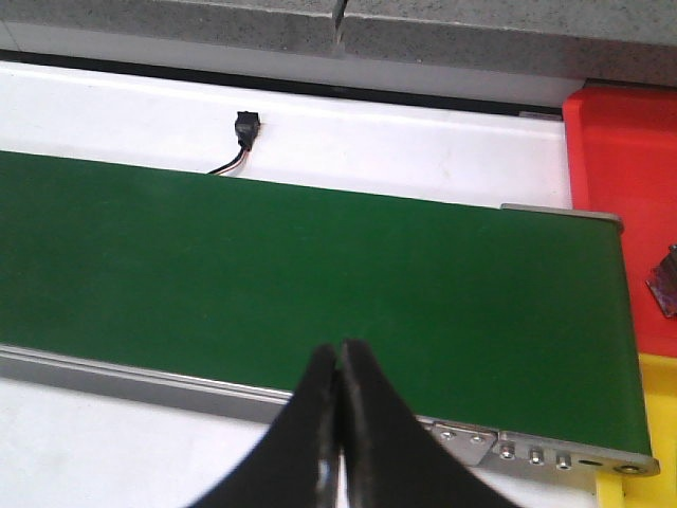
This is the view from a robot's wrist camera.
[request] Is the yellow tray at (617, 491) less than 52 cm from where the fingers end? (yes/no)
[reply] yes
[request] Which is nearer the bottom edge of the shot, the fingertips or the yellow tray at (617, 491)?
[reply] the yellow tray at (617, 491)
